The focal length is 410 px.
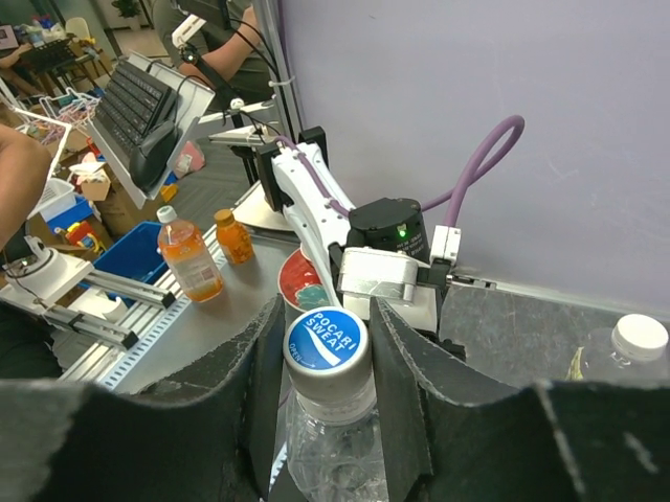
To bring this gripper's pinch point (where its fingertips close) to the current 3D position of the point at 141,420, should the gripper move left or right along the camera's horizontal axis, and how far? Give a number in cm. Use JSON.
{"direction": "left", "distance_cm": 1.8}

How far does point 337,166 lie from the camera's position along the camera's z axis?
2.648 feet

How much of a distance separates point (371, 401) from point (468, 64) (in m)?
0.56

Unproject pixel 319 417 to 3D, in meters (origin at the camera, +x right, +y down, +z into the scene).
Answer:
(-0.005, 0.059, 0.146)

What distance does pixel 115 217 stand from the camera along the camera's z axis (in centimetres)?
241.6

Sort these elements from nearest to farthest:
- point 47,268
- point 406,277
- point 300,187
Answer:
point 406,277, point 300,187, point 47,268

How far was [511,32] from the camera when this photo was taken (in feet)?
1.73

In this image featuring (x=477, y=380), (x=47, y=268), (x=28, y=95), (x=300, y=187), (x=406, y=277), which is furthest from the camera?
(x=28, y=95)

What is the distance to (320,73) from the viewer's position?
0.69 meters

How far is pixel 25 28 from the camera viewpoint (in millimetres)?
4045

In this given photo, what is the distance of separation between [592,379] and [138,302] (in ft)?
2.67

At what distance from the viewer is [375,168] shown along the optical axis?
0.77 metres

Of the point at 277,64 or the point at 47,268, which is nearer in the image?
the point at 277,64

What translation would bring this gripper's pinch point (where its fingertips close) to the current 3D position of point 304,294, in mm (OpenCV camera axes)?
(-53, 60, 629)

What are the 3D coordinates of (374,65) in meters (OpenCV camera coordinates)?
(0.064, -0.293, 0.640)

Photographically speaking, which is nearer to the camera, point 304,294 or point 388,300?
point 388,300

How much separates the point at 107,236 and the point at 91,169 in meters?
0.43

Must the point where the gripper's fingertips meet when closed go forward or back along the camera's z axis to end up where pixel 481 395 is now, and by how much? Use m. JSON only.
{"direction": "back", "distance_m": 0.082}

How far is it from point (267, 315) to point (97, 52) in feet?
17.43

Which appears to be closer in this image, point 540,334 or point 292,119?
point 540,334

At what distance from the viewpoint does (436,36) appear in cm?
57.1

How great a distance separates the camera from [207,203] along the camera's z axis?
2.68 meters

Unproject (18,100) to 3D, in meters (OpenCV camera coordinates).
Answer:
(-2.841, -1.364, 3.655)

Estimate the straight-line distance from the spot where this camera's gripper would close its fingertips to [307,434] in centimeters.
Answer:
5.1

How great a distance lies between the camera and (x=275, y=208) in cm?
59.0

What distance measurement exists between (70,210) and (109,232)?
0.920 ft

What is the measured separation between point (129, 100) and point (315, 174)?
0.43m
